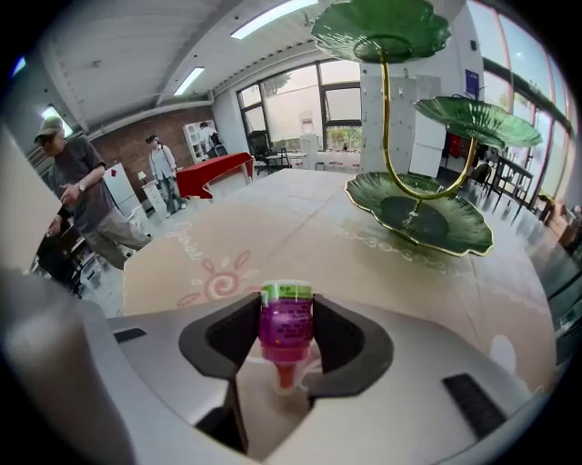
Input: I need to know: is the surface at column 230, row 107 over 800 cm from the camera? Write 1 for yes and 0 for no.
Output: 0
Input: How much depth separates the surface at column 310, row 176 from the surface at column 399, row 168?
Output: About 151.6 cm.
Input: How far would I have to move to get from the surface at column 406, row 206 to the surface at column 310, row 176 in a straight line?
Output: ~28.3 cm
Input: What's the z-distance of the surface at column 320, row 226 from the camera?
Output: Around 20.9 cm.
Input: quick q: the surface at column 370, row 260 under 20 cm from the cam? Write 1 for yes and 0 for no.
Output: 1
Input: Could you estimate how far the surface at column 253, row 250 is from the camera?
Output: Approximately 18.8 cm.
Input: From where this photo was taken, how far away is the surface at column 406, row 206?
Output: Somewhere near 19.4 cm.
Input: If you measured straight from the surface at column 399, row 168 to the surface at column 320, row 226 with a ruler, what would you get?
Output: I get 278.9 cm.
